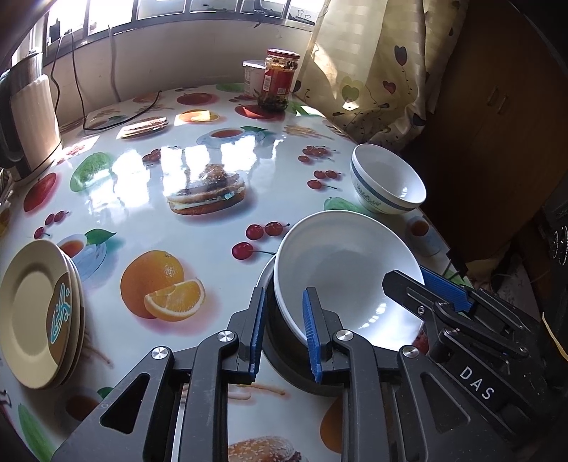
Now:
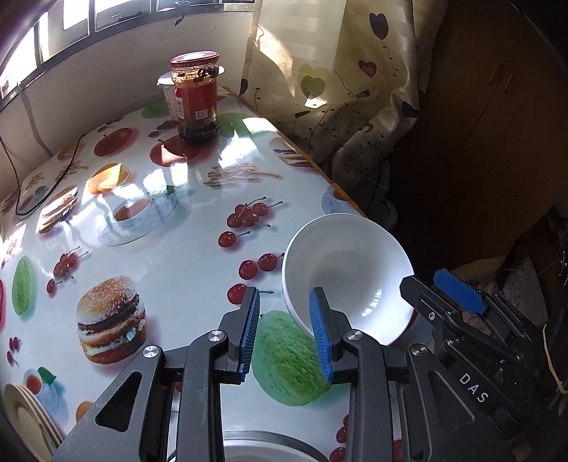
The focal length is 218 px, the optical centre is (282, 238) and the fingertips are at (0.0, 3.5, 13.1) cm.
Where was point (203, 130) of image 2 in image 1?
[279, 102]
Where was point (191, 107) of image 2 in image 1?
[276, 84]
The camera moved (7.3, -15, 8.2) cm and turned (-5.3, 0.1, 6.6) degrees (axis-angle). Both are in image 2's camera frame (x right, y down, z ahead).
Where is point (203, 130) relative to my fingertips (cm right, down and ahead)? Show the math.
In image 1: (279, 102)
Lens distortion: too large to triangulate
Depth by eye ≈ 27.2 cm
Right of the camera ≈ -11.3 cm
Down from the camera ≈ -15.5 cm
Offset = (right, down, depth) - fingertips = (-11.3, -15.5, 27.2) - (0.0, 3.5, 13.1) = (-11.3, -19.0, 14.1) cm
Between the fingers? no
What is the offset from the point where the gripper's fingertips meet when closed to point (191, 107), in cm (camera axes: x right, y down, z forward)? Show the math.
In image 1: (276, 84)
Lens distortion: too large to triangulate
Depth by eye ≈ 23.2 cm
Right of the camera ≈ -12.0 cm
Down from the camera ≈ -17.3 cm
Offset = (right, down, depth) - fingertips = (-12.0, -17.3, 23.2) - (0.0, 3.5, 13.1) = (-12.0, -20.8, 10.1) cm
Between the fingers? no
